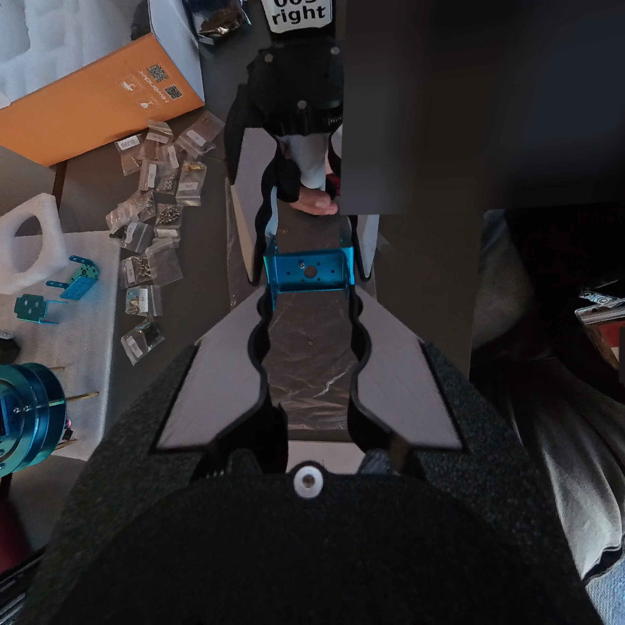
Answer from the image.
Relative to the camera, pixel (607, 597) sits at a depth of 715mm.
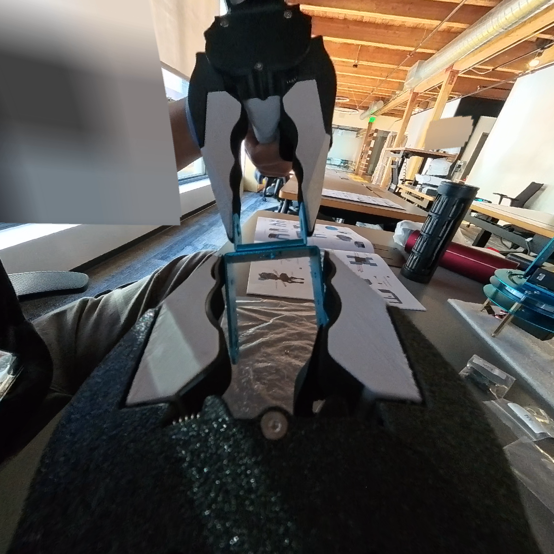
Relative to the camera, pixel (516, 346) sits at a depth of 312mm.
